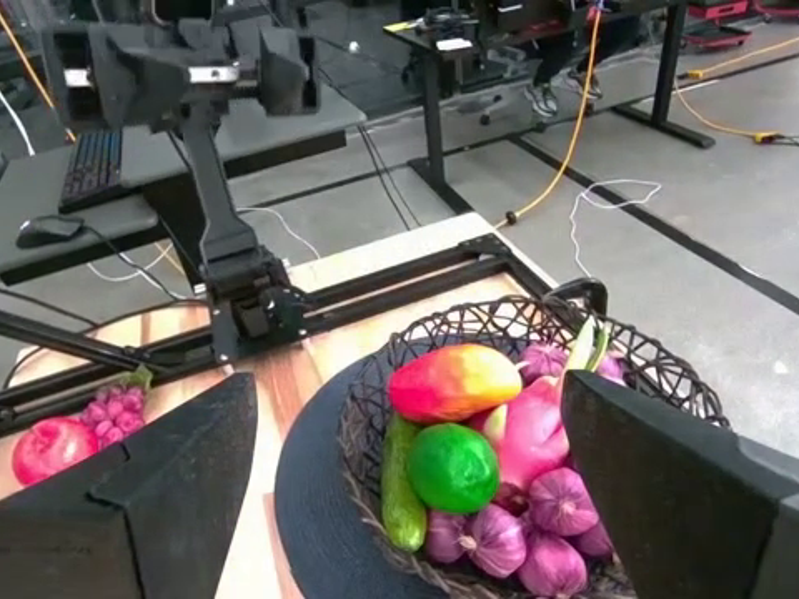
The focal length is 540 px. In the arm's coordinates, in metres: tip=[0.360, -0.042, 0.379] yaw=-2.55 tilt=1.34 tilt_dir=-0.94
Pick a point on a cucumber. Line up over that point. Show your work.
Cucumber: pixel (401, 488)
Spot straight below the gripper: below the image
Gap right in the image ≈ -0.030 m
Gap up in the image ≈ 0.191 m
Image right, in the arm's axes = (cos(yaw), sin(yaw)) = (cos(-2.55), sin(-2.55)) = (-0.830, -0.558)
Image up, in the arm's axes = (-sin(yaw), cos(yaw)) = (0.558, -0.830)
Move = gap right * image right + gap up * image up = -0.030 * (-0.830, -0.558) + 0.191 * (0.558, -0.830) = (0.131, -0.142) m
Target = tip + move = (0.360, -0.042) + (0.131, -0.142) = (0.491, -0.184) m
Distance to move = sqrt(0.131^2 + (-0.142)^2) = 0.193 m
Lined up already (within 0.02 m)? 0.193 >= 0.02, so no
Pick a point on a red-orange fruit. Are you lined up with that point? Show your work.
Red-orange fruit: pixel (455, 381)
Spot straight below the gripper: below the image
Gap right in the image ≈ 0.023 m
Gap up in the image ≈ 0.251 m
Image right, in the arm's axes = (cos(yaw), sin(yaw)) = (cos(-2.55), sin(-2.55)) = (-0.830, -0.558)
Image up, in the arm's axes = (-sin(yaw), cos(yaw)) = (0.558, -0.830)
Move = gap right * image right + gap up * image up = 0.023 * (-0.830, -0.558) + 0.251 * (0.558, -0.830) = (0.121, -0.221) m
Target = tip + move = (0.360, -0.042) + (0.121, -0.221) = (0.481, -0.263) m
Distance to move = sqrt(0.121^2 + (-0.221)^2) = 0.252 m
Lined up (within 0.02 m)? 0.252 >= 0.02, so no
